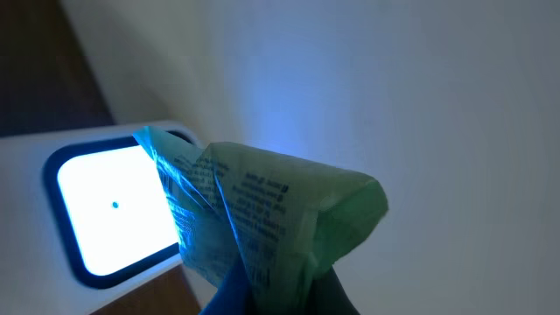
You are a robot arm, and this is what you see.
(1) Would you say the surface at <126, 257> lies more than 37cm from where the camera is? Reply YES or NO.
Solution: NO
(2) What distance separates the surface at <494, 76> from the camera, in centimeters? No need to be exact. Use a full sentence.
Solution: The range from the camera to the surface at <494, 76> is 17cm.
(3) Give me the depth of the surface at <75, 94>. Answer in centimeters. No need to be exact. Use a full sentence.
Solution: From the lens, the surface at <75, 94> is about 22cm away.
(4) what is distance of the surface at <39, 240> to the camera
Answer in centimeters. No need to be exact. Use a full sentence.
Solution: The depth of the surface at <39, 240> is 13cm.
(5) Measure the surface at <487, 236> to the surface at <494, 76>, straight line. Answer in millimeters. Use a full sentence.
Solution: Between the surface at <487, 236> and the surface at <494, 76>, the distance is 112mm.
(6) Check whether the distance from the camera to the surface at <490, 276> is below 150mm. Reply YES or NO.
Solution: NO
